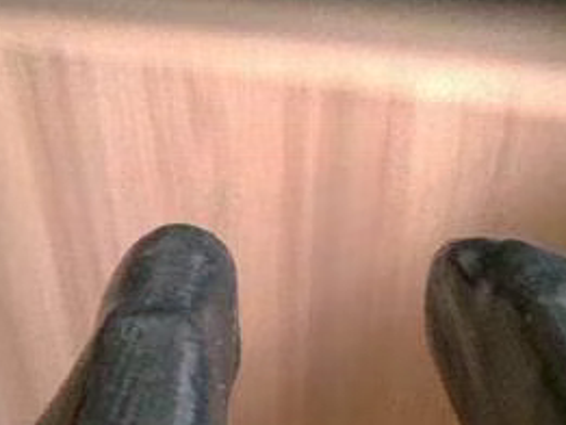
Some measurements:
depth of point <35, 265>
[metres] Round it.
0.46 m from the camera.
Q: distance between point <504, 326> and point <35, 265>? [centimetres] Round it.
The distance is about 41 cm.
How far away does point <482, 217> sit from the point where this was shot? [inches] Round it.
Close to 14 in.
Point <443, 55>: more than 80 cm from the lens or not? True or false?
false
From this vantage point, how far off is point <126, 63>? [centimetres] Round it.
Its depth is about 37 cm.
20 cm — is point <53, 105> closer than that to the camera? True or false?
false
